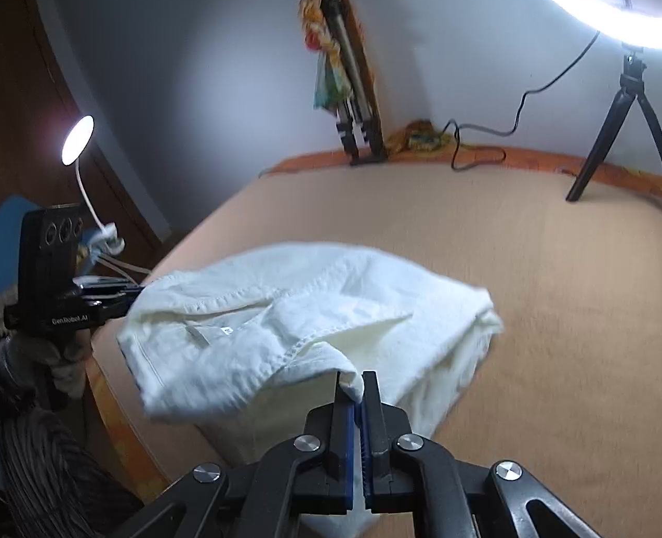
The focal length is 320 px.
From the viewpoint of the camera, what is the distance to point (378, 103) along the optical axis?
487 millimetres

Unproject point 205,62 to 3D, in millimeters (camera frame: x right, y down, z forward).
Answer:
(-340, -558, 674)

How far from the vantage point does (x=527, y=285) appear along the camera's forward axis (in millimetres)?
237

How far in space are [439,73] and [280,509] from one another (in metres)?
0.549

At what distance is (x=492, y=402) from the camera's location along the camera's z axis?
18.0 centimetres

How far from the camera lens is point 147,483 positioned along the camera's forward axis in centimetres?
21.3

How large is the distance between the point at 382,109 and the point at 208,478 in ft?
1.865

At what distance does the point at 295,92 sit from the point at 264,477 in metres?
0.703

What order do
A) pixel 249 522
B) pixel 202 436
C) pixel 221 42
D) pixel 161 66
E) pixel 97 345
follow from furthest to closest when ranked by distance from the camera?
1. pixel 161 66
2. pixel 221 42
3. pixel 97 345
4. pixel 202 436
5. pixel 249 522

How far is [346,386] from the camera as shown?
10.5cm

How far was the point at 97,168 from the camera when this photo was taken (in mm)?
1259

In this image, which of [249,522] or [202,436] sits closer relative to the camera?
[249,522]

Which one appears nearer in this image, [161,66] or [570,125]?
[570,125]

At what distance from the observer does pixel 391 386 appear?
15.0 centimetres

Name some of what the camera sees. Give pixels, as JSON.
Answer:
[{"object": "shirt", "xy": [295, 309]}]

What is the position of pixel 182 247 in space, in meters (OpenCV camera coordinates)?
(-0.298, -0.047, 0.589)

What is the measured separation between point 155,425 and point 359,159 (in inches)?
20.00

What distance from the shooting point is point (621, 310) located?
18.0 centimetres
